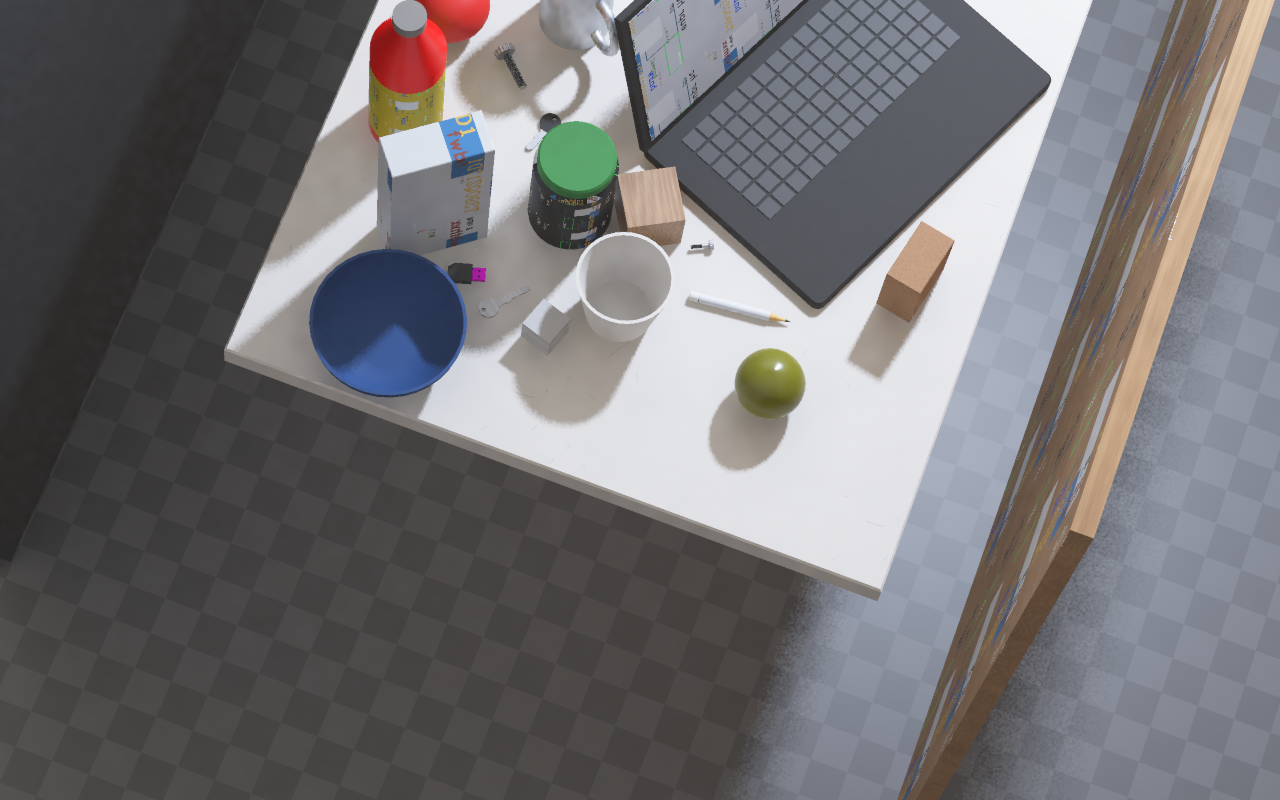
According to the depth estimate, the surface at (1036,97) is 11.4 ft from the camera.
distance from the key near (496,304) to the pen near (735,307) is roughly 0.7 ft
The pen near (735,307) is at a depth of 11.1 ft.
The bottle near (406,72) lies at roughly 10.7 ft from the camera.
